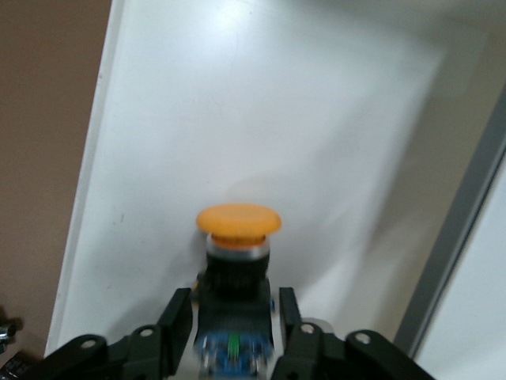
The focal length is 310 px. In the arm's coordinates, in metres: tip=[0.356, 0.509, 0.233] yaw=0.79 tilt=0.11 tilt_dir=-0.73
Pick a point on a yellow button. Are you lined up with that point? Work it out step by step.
Yellow button: at (234, 223)
Where the gripper would land: (234, 302)
Error right in the image ≈ 0.002 m
Error up in the image ≈ 0.049 m
Image right, in the arm's axes = (cos(yaw), sin(yaw)) = (cos(0.79), sin(0.79)) = (0.704, 0.710)
Image up, in the arm's axes = (-sin(yaw), cos(yaw)) = (-0.710, 0.704)
Move = error right × image right + error up × image up = 0.002 × (0.704, 0.710) + 0.049 × (-0.710, 0.704) = (-0.033, 0.036) m
New position = tip + move = (0.356, 0.509) + (-0.033, 0.036) = (0.323, 0.545) m
Length of the move = √((-0.033)² + 0.036²) = 0.049 m
Lined up (within 0.02 m)? 0.049 ≥ 0.02, so no
